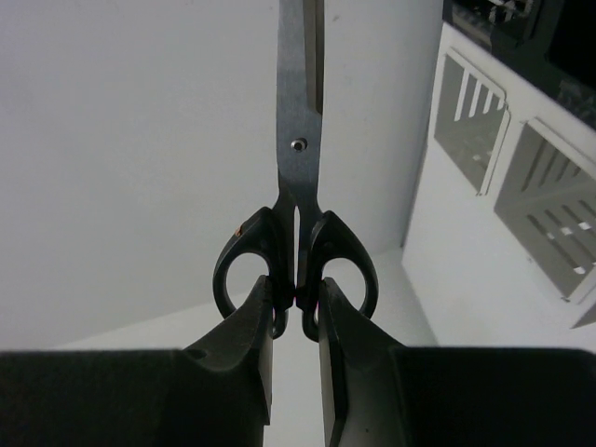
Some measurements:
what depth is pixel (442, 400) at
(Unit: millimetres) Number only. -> 31
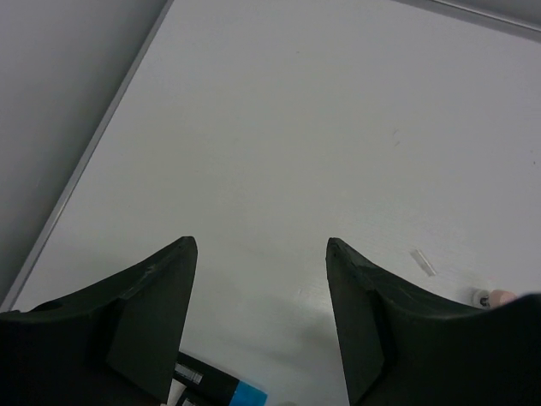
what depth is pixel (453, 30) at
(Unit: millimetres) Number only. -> 484
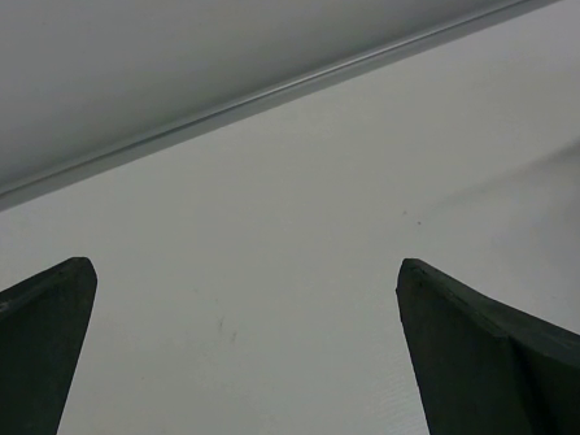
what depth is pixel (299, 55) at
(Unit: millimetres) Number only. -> 591
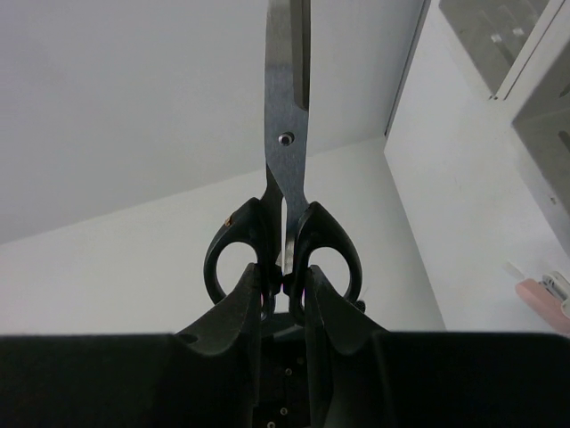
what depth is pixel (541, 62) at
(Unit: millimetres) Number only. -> 143
